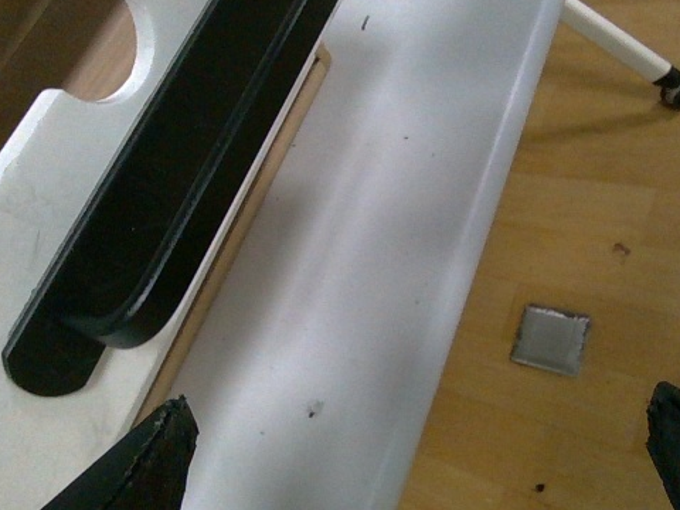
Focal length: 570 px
In camera coordinates, the surface at [529, 343] has a depth of 1106 millimetres.
The photo places the surface at [88, 44] at a depth of 308 millimetres.
Along the optical axis, the surface at [4, 190] is offset behind the surface at [169, 506] by 54 millimetres.
Measured from the camera, the farther of the surface at [315, 323] and the surface at [296, 200] is the surface at [296, 200].
The surface at [656, 411] is at a depth of 95 millimetres.
The Euclidean distance from the surface at [169, 506] to the surface at [529, 343] measures 1102 millimetres.
